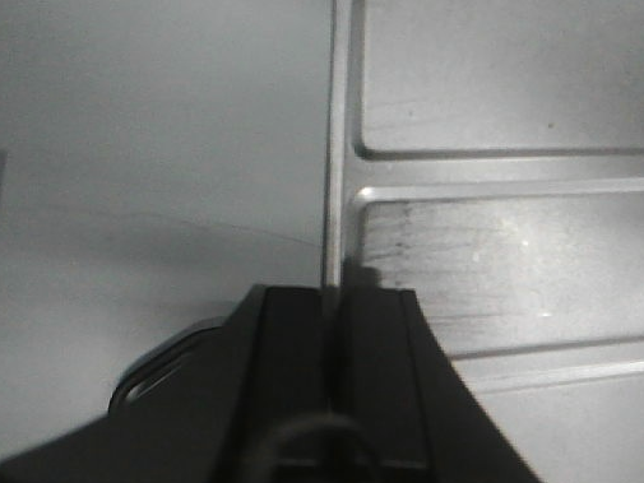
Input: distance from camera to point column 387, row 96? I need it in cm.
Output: around 13.9 cm
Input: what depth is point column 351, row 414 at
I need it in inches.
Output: around 3.1 in
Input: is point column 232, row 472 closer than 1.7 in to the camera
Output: no
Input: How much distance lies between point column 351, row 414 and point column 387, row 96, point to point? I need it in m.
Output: around 0.081 m
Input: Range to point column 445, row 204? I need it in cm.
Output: around 14.8 cm
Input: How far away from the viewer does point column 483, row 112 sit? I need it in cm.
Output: around 14.5 cm
